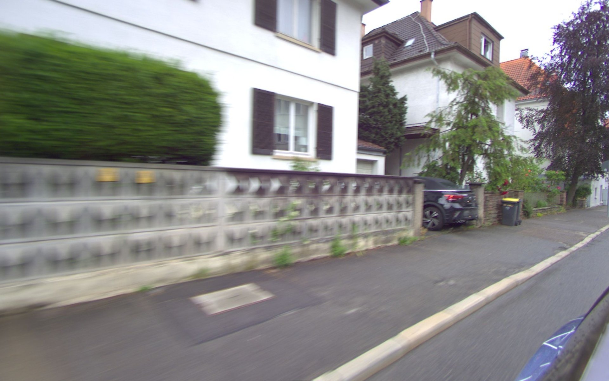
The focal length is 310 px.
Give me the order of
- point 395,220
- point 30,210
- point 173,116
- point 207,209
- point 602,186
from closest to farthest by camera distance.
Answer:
point 30,210, point 173,116, point 207,209, point 395,220, point 602,186

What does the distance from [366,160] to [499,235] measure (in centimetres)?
562

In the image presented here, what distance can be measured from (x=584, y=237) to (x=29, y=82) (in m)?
12.9

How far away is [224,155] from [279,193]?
3093 millimetres

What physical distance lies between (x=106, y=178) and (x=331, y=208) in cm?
358

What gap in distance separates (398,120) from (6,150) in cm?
1378

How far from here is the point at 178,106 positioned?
3853mm

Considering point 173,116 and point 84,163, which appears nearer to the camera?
point 84,163

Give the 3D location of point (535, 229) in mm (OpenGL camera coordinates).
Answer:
(7396, -1300, -9919)

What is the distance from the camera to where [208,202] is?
427 centimetres

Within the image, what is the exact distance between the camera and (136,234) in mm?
3707

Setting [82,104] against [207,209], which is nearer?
[82,104]

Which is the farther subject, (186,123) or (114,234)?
(186,123)

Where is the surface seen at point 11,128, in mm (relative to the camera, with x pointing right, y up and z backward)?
(-2668, 517, -2908)

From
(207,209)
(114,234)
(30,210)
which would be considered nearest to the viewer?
(30,210)

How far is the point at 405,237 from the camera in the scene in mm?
7226

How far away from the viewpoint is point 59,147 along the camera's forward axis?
10.4ft

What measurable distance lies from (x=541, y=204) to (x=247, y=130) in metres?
15.1

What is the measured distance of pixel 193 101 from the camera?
157 inches

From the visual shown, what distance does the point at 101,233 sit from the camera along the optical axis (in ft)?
11.4

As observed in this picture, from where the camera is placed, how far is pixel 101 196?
346cm

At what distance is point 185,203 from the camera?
4.16 metres

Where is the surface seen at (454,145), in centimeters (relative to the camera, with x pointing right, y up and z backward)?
(543, 141, -1112)
